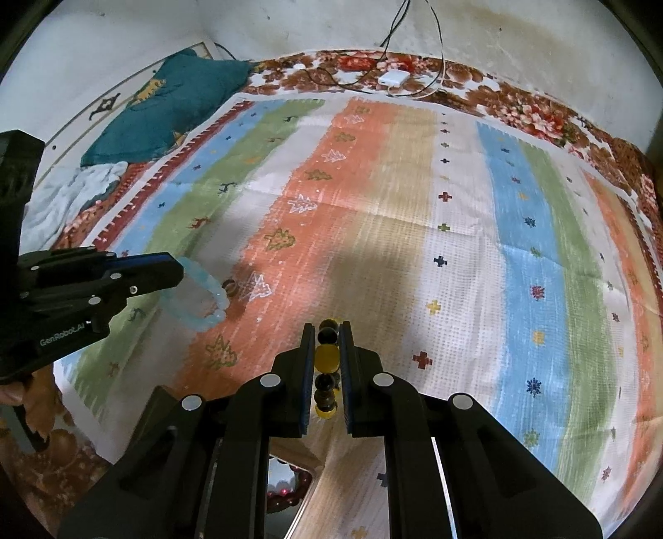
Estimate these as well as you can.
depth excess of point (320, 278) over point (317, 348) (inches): 6.2
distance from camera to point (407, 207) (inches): 12.7
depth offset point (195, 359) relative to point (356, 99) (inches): -12.0
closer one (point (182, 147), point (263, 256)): point (263, 256)
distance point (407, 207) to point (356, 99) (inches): 16.0
